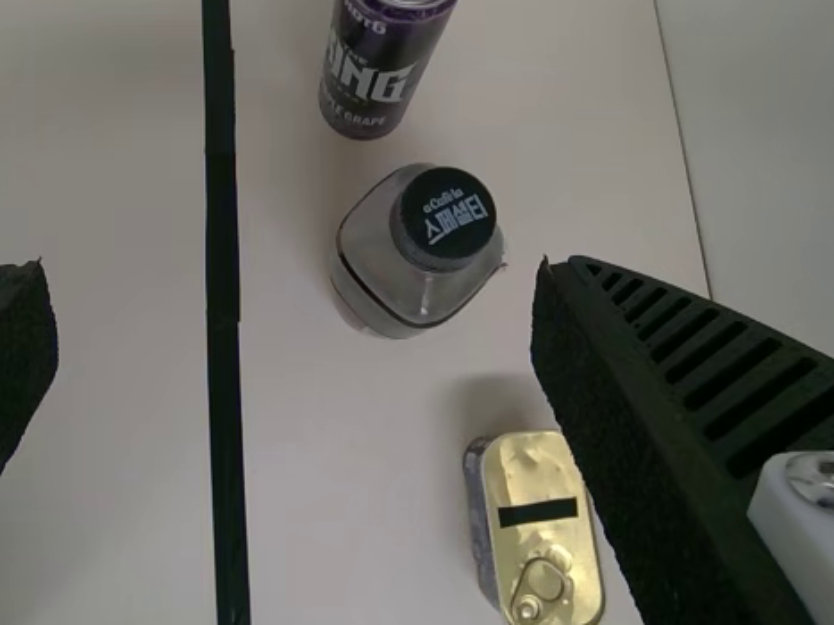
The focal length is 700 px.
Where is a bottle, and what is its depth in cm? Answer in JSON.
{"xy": [420, 245], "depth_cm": 26.8}
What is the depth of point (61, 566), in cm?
37.3
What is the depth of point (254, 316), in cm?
41.8
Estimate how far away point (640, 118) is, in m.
0.480
